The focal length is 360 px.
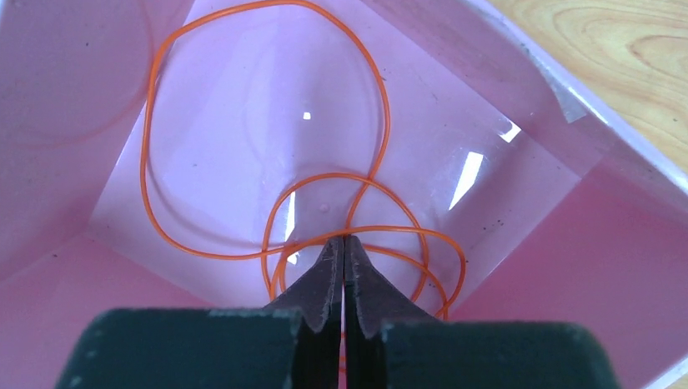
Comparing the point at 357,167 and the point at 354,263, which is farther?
the point at 357,167

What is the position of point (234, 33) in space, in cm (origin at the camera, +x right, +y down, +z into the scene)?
(-3.8, -5.7, 12.7)

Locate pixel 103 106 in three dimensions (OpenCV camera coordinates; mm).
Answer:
(-80, -30, 121)

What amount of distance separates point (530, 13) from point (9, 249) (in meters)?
0.195

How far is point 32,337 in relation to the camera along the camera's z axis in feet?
0.387

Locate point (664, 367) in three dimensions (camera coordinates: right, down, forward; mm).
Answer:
(77, 42, 84)

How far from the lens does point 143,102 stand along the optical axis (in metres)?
0.138

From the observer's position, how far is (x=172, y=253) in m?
0.158

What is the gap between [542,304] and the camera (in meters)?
0.124

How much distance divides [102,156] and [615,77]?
19.4 centimetres

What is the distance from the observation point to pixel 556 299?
120 mm

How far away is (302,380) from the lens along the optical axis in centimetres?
3.4

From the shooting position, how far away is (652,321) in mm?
91

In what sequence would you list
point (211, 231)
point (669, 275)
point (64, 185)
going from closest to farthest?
point (669, 275)
point (64, 185)
point (211, 231)

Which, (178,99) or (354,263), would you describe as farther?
(178,99)

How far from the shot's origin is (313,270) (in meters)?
0.103

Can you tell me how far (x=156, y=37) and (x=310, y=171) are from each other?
71 mm

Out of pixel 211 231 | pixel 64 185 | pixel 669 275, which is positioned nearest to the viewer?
pixel 669 275

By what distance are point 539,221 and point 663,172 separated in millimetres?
75

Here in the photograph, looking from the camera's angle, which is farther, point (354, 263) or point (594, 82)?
point (594, 82)

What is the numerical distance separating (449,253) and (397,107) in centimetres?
6.6

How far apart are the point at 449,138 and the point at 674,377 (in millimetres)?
93

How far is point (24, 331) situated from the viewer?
0.387 ft
